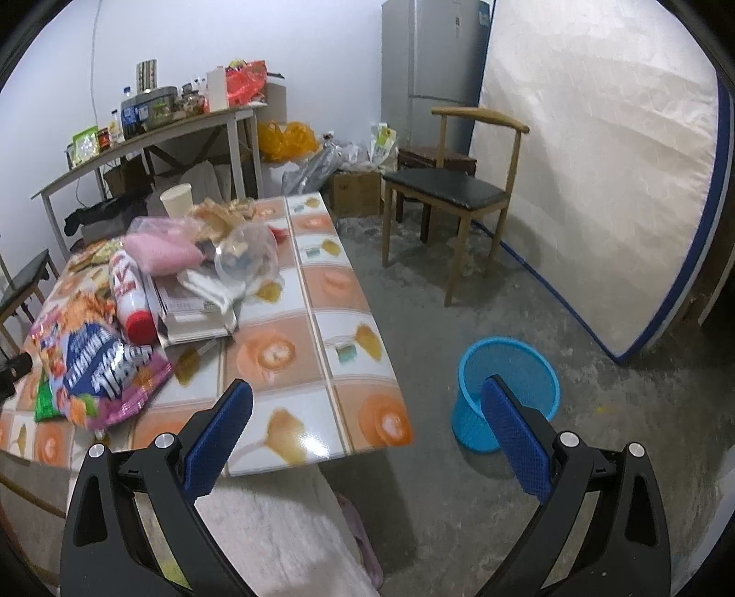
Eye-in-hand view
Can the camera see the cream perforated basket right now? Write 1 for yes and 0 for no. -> 0
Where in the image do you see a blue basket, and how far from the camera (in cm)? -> 528,376, 61.8 cm
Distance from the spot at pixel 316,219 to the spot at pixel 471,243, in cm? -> 116.9
